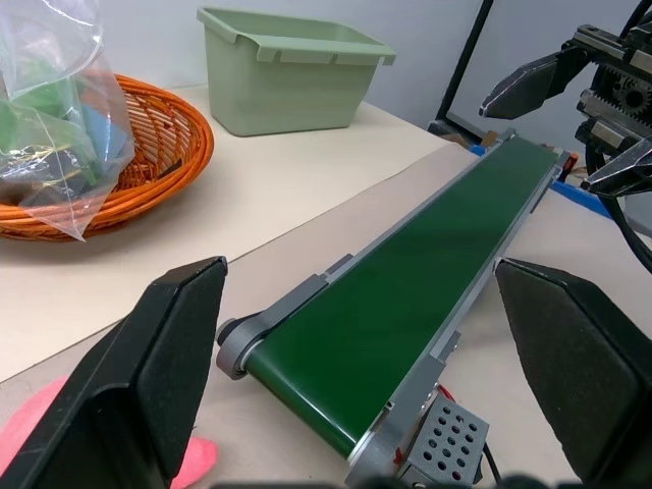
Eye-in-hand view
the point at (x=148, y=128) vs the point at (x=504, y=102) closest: point at (x=504, y=102)
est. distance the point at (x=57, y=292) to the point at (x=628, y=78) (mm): 395
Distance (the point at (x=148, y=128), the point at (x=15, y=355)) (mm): 282
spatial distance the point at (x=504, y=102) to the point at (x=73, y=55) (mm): 305
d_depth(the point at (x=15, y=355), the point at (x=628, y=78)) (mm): 56
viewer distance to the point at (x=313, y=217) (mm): 473
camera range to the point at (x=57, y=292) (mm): 305
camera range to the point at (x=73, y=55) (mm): 298
